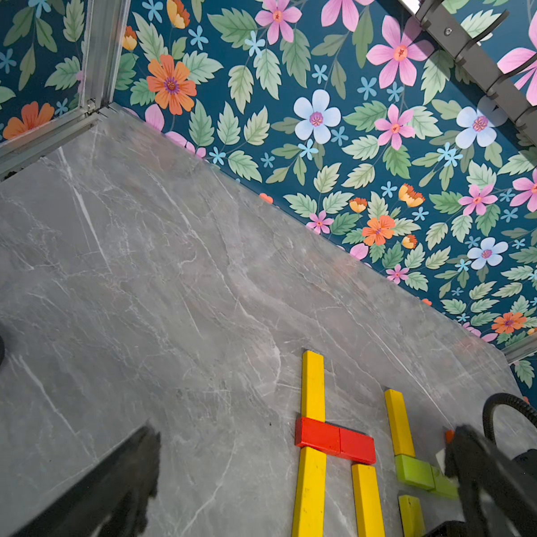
To aim the arm at the lime-green block at (x=413, y=470), jog it 14.4 cm to the right and 34.1 cm down.
Relative to the fingertips, the closer of the red block at (x=318, y=435) and the short yellow block at (x=402, y=437) is the red block.
The fingertips would draw level with the lime-green block at (x=413, y=470) after a forward move of 19.7 cm.
